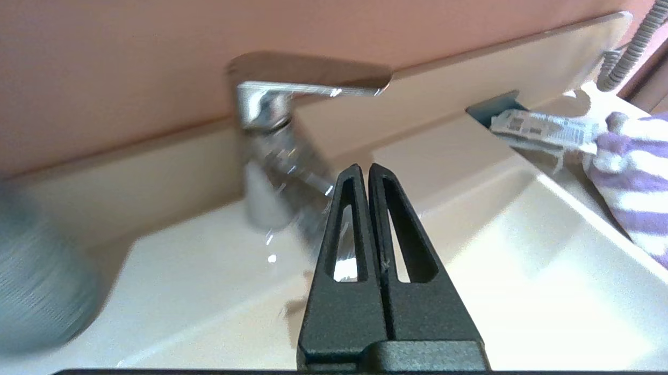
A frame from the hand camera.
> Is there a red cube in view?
no
> Of the two, the spot at pixel x=98, y=332 and the spot at pixel x=605, y=57, which one is farther back?
spot at pixel x=605, y=57
> Can you see the faucet?
yes
> What depth would a depth sensor at the camera report for the spot at pixel x=452, y=162? Answer in millimetres.
402
